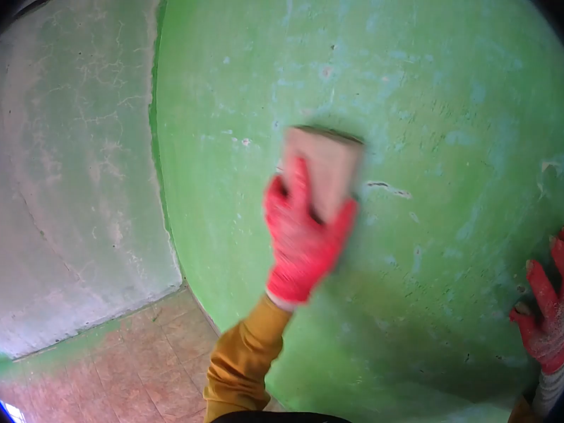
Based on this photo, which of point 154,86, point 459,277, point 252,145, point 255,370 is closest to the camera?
point 459,277

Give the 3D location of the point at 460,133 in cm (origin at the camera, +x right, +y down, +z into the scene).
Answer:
(17.0, -7.6, 14.4)

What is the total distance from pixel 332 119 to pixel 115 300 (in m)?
1.99

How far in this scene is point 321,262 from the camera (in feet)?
0.80

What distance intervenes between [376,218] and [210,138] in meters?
0.44

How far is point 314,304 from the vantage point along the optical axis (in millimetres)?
407

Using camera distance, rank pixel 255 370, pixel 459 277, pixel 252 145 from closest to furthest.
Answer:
pixel 459 277 < pixel 255 370 < pixel 252 145

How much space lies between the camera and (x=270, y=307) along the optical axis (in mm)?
260

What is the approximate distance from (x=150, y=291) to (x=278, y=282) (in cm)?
181.7

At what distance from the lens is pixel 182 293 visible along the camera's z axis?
1836 millimetres

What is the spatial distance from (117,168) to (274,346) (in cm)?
116.5

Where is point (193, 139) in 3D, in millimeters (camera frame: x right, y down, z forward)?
(-273, -223, 605)

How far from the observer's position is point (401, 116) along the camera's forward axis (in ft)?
0.61

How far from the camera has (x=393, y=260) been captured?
24.7cm

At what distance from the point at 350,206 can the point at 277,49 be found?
263mm

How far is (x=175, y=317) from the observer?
1.54m

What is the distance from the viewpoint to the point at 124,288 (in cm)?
134.6

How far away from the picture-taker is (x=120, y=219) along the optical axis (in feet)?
3.47

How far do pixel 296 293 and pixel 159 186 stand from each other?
3.941 feet

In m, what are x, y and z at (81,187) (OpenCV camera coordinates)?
(-1.063, -0.140, 0.778)

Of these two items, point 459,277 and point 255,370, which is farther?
point 255,370

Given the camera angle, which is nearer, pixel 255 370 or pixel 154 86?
pixel 255 370

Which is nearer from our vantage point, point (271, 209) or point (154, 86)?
point (271, 209)
